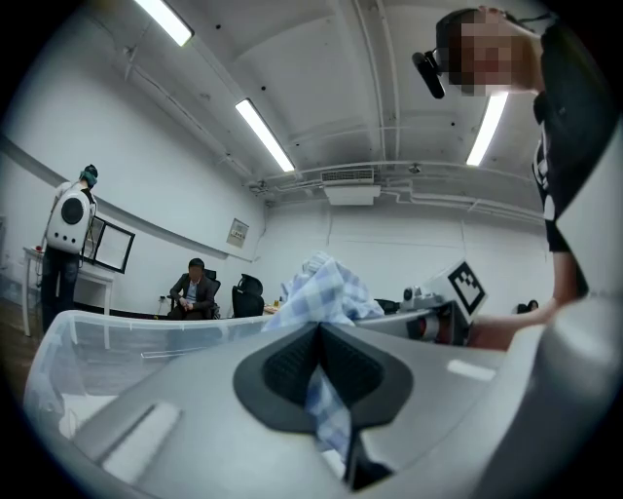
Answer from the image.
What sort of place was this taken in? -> It is an indoor room with plain white walls, exposed ceiling pipes and long strip lights.
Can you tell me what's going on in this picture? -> A gripper is handling checked fabric beside a clear plastic bin, while a person with a head-mounted device leans in at the right and two other people are in the room behind.
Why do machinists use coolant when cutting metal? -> It carries away heat and reduces friction, which helps the cutting tool last longer.
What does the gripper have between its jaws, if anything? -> It seems to be holding a piece of light blue and white checked fabric.
Is the surface at (x=302, y=134) in front of the seated person at pixel (x=195, y=290), as seen from the camera? -> No
